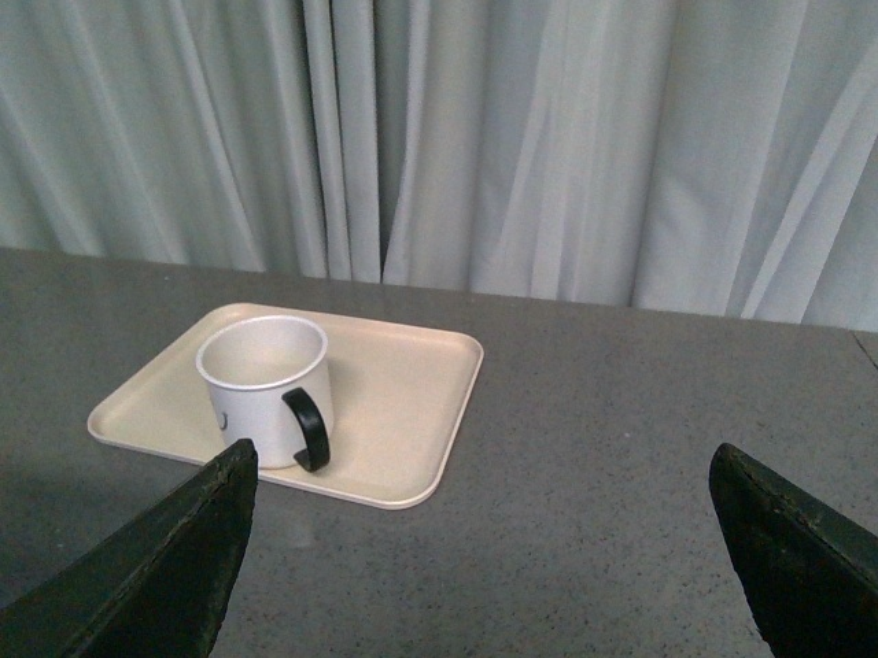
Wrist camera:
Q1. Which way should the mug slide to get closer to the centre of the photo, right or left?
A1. Right

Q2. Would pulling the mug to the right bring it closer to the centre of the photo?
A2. Yes

